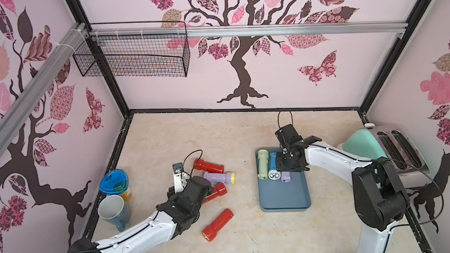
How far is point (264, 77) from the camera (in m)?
1.165
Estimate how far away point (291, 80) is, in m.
1.180
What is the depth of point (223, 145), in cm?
111.4
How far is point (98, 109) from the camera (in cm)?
103.9
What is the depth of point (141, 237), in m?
0.514
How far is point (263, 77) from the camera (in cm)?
116.4
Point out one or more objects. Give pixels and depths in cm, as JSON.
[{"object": "pale green flashlight", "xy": [261, 155], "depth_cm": 102.0}, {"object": "blue-lid printed cup", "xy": [115, 181], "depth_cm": 87.9}, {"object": "red flashlight", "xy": [209, 234], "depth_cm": 82.2}]
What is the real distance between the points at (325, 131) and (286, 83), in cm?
29.0
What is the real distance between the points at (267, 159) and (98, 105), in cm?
73.3
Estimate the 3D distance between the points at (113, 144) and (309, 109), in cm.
95.6
